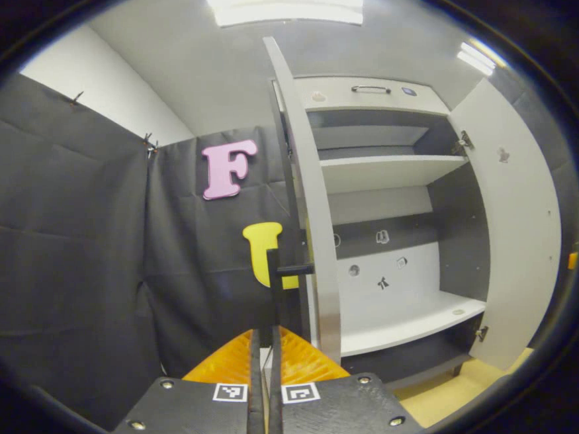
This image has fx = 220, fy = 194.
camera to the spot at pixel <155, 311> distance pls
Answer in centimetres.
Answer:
Around 65.2 centimetres
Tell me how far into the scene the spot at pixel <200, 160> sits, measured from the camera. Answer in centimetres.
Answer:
Around 76.3 centimetres
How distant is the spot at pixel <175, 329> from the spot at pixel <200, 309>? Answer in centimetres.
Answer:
Around 17.7 centimetres
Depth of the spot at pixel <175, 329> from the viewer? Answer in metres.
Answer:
Around 0.636 metres
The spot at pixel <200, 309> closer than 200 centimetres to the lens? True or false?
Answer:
True
